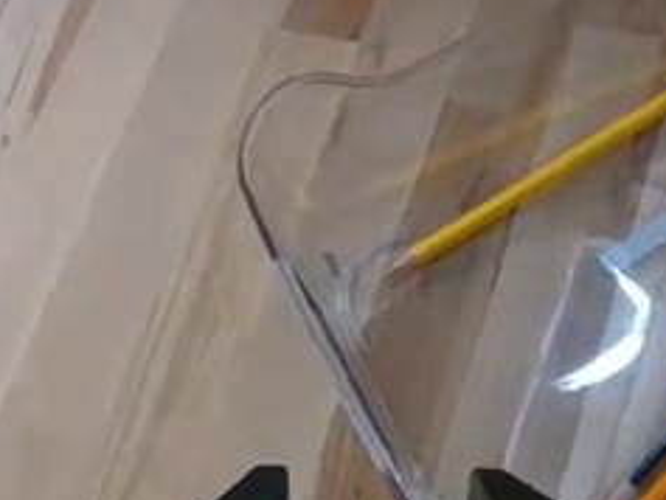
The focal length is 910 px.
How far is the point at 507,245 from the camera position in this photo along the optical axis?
1.205 feet

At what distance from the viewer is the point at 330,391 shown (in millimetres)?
353

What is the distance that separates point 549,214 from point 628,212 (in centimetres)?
3.0

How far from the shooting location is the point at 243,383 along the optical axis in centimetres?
35.9

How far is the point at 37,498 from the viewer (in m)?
0.352

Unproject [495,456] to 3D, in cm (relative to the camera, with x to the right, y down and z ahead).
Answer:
(6.0, 7.7, 33.3)

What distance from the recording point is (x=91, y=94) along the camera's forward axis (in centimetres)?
43.0

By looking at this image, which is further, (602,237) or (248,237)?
(248,237)

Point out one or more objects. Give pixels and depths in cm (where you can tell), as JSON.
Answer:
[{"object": "yellow pencil", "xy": [585, 153], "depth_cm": 37.5}, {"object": "clear bin", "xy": [333, 324]}]

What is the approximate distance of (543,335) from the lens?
1.147 feet

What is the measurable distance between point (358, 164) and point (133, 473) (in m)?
0.158

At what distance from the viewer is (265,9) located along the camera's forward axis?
1.425 feet

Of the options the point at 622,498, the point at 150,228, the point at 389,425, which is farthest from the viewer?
the point at 150,228

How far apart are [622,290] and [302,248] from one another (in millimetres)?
128

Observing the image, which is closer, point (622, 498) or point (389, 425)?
point (622, 498)

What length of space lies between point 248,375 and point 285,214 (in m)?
0.071

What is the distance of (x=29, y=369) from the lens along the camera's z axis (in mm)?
376

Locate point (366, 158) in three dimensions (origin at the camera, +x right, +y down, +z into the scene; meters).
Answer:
(0.014, -0.038, 0.394)
